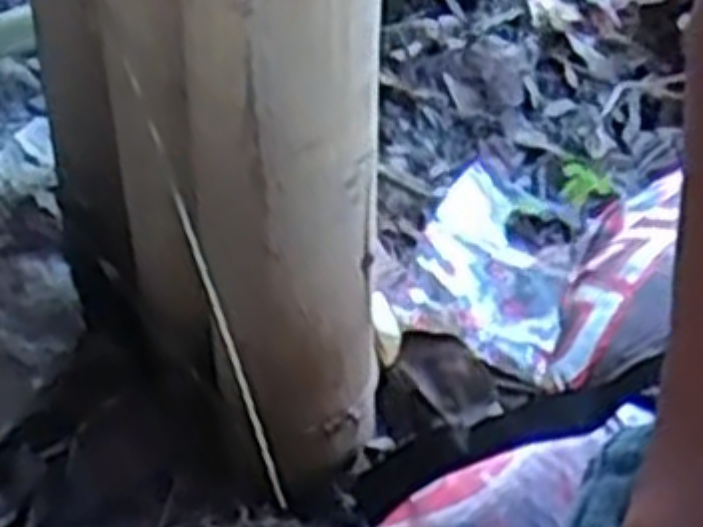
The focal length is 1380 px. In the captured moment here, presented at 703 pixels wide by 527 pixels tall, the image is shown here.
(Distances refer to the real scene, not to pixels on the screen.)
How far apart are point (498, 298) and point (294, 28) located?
33.4 cm

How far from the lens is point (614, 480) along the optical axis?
385 millimetres

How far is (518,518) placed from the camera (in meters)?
0.50

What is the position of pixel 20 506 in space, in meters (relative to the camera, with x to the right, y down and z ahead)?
(-0.183, 0.133, 0.784)

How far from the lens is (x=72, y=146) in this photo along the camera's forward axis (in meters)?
0.81

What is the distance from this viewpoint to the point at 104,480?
79.2 cm

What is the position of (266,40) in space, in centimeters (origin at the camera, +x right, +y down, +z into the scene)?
(-3.5, -9.2, 56.5)

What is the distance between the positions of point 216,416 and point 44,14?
24.4 cm

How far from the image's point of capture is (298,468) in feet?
2.54

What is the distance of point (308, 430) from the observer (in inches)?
29.80

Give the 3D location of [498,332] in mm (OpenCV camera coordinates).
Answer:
(89, 41, 836)

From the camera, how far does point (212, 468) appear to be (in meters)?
0.79

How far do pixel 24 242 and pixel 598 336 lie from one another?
0.37 m

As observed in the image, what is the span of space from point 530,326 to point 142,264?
23.6 cm

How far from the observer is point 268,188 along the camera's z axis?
62.4 cm

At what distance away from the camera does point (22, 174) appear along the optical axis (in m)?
0.95
